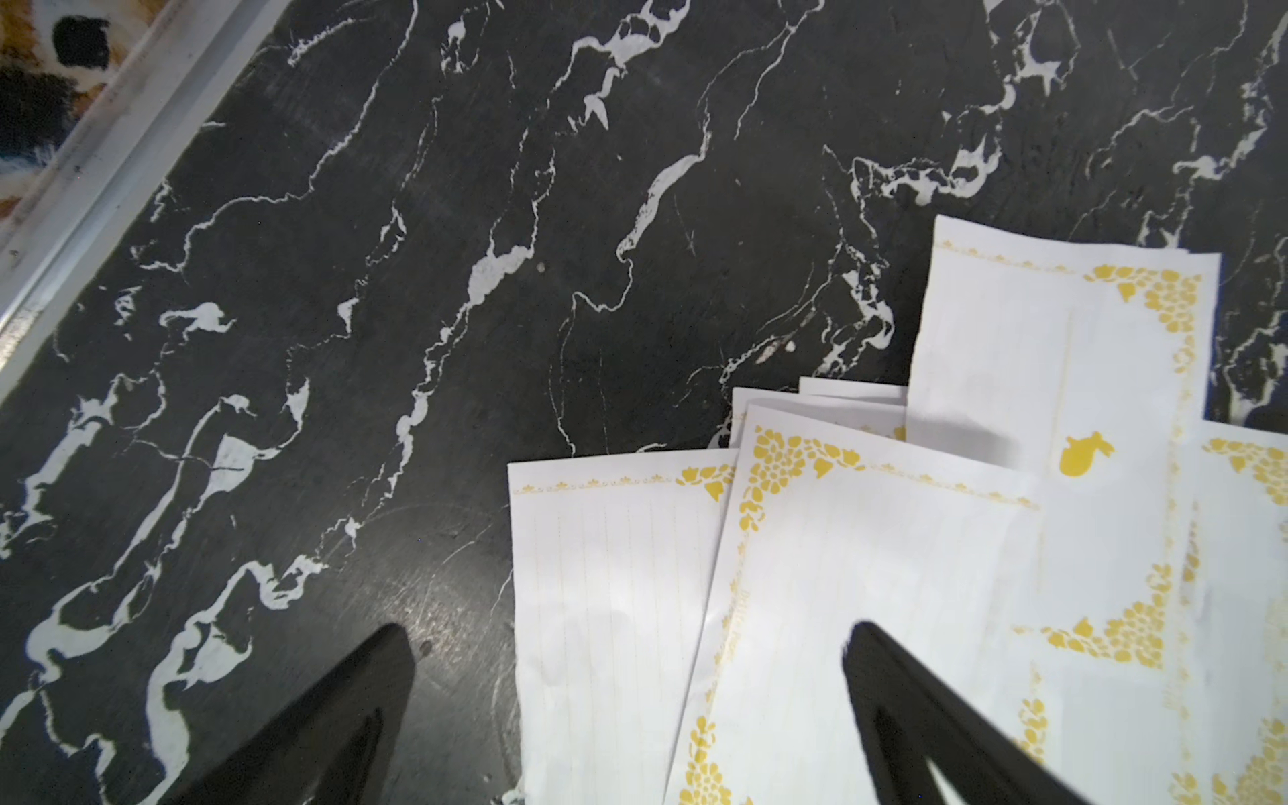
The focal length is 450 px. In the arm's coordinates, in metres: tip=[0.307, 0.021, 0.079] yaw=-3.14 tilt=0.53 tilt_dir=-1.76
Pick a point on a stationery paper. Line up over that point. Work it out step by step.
Stationery paper: pixel (614, 521)
Where the gripper would land: (609, 553)
Gap right in the picture ≈ 0.002 m
Gap up in the picture ≈ 0.010 m
Picture right, in the arm's axes = (cos(yaw), sin(yaw)) = (cos(-3.14), sin(-3.14)) = (-1.000, -0.002)
Picture up, in the arm's axes = (-sin(yaw), cos(yaw)) = (0.002, -1.000)
Move = gap right * picture right + gap up * picture up = 0.002 * (-1.000, -0.002) + 0.010 * (0.002, -1.000) = (-0.002, -0.010) m
Goal = tip + move = (0.307, 0.021) + (-0.002, -0.010) = (0.305, 0.011) m
Length of the move = sqrt((-0.002)^2 + (-0.010)^2) = 0.010 m
Lined up before the move (within 0.02 m)? 0.010 < 0.02, so yes
